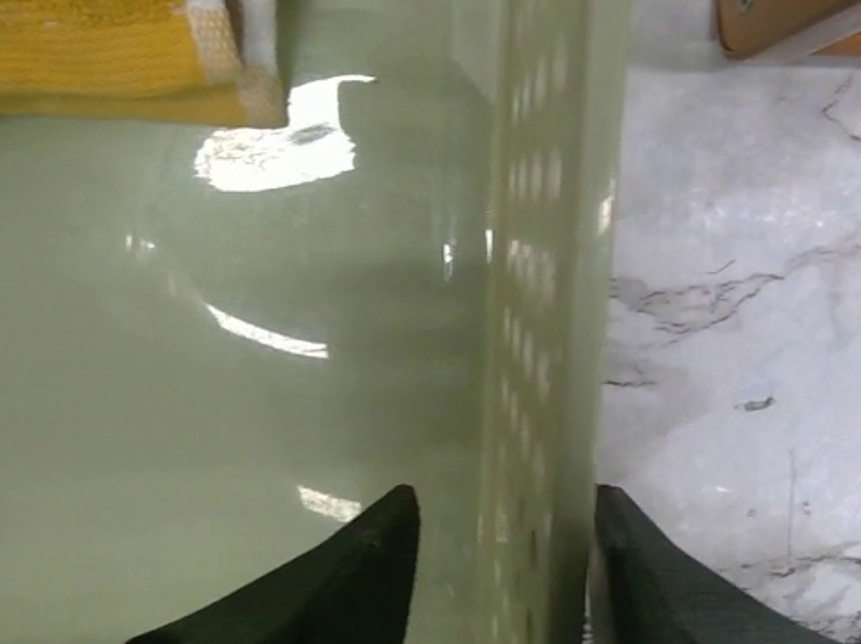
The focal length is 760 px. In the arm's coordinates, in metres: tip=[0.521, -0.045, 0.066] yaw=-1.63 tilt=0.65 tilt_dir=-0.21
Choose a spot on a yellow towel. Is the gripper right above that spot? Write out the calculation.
Yellow towel: at (81, 47)
Going straight down, the gripper lands at: (500, 501)
Gap right in the image ~ -0.071 m
Gap up in the image ~ 0.083 m
Image right, in the arm's axes = (cos(yaw), sin(yaw)) = (cos(-1.63), sin(-1.63)) = (-0.059, -0.998)
Image up, in the arm's axes = (-sin(yaw), cos(yaw)) = (0.998, -0.059)
Move = gap right * image right + gap up * image up = -0.071 * (-0.059, -0.998) + 0.083 * (0.998, -0.059) = (0.087, 0.066) m
New position = tip + move = (0.521, -0.045) + (0.087, 0.066) = (0.608, 0.021) m
Length of the move = sqrt(0.087**2 + 0.066**2) = 0.109 m
Lined up (within 0.02 m)? 0.109 >= 0.02, so no
